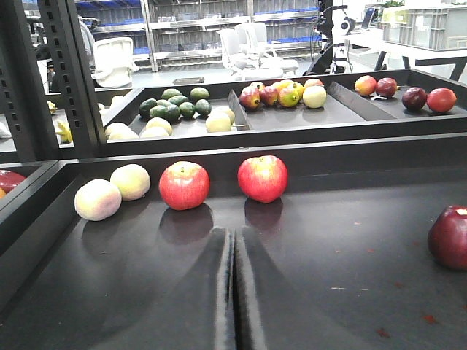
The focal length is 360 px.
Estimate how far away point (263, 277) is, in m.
0.085
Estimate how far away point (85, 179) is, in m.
0.813
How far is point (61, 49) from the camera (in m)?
0.737
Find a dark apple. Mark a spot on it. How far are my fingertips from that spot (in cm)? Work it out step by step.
Where the fingertips would meet: pixel (232, 254), depth ≈ 12.0 cm
Dark apple: pixel (449, 237), depth ≈ 47.6 cm
Ahead = object depth - fingertip depth = 47.6 - 12.0 = 35.6 cm
Right of the fingertips ≈ 28.4 cm
Down from the fingertips ≈ 6.5 cm
Total distance = √(ahead² + right² + down²) = √(35.6² + 28.4² + 6.5²) = 46.0 cm
